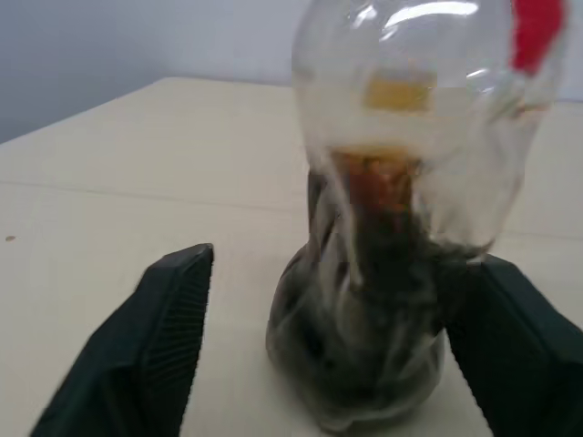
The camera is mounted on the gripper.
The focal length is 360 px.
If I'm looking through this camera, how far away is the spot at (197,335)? The spot at (197,335) has a depth from the camera of 81 millimetres.
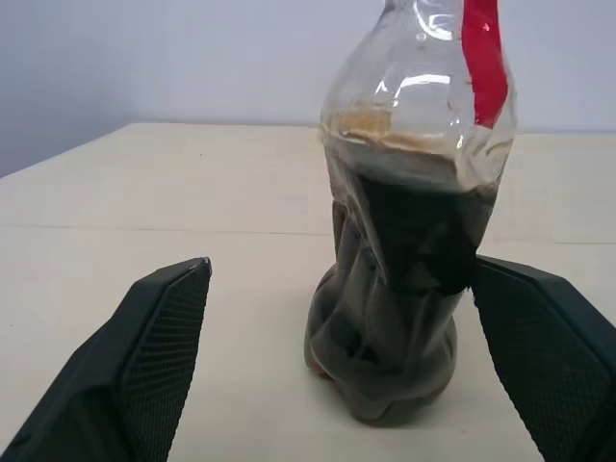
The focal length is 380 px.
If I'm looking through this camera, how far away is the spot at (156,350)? The spot at (156,350) has a depth from the camera of 67 millimetres.
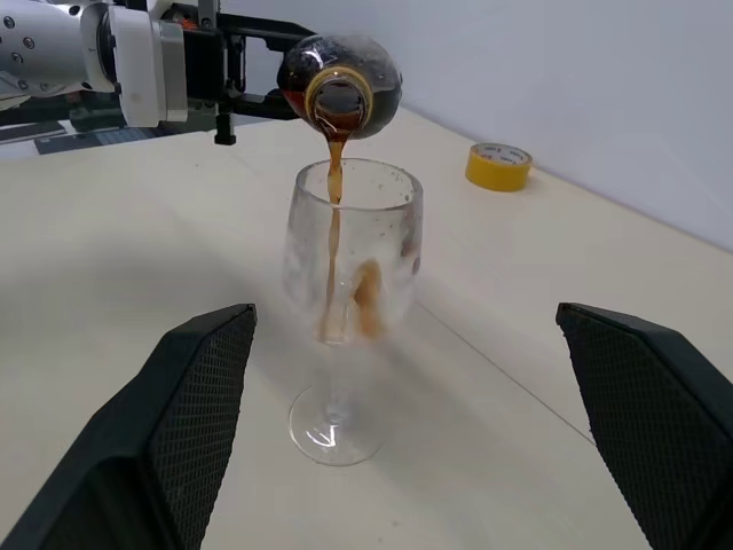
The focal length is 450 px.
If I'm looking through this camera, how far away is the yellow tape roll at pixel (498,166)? The yellow tape roll at pixel (498,166) has a depth from the camera of 594 millimetres.
